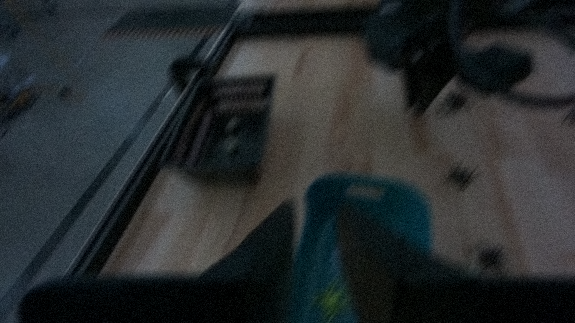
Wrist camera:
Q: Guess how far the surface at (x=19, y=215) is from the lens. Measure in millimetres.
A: 1497 mm
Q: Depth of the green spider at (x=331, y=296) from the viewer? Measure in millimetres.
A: 250 mm
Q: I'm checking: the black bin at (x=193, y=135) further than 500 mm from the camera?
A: no
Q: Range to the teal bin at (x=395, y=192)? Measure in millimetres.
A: 255 mm
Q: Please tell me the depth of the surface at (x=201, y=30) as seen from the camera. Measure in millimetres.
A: 2573 mm
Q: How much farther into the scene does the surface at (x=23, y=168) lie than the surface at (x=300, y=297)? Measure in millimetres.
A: 1484 mm
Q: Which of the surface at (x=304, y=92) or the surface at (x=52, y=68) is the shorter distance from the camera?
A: the surface at (x=304, y=92)
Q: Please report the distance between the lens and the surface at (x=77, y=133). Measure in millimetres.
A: 1880 mm
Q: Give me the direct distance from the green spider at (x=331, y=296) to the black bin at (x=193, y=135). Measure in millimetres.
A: 254 mm
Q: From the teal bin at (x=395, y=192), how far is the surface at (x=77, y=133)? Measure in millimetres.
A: 2209 mm
